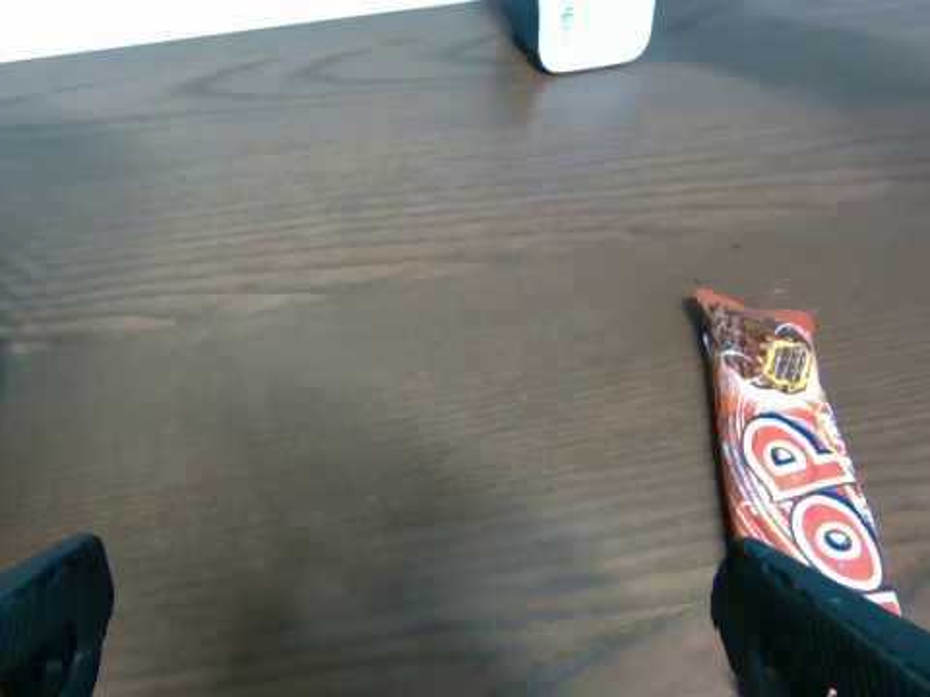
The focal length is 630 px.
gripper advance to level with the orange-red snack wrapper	101 mm
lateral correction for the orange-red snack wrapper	right
